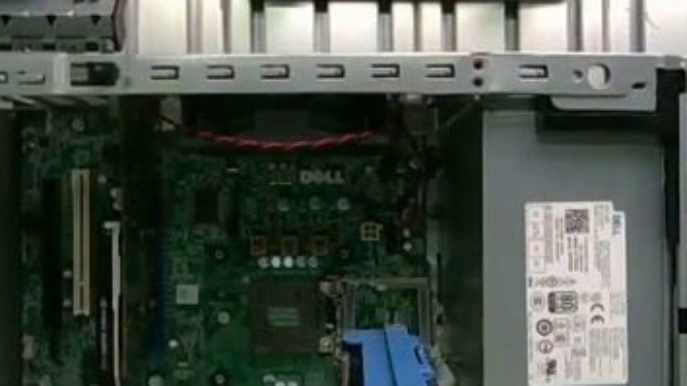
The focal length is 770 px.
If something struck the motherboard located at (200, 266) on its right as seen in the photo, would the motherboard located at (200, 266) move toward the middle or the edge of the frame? the edge
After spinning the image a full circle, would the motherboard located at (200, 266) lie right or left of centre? left
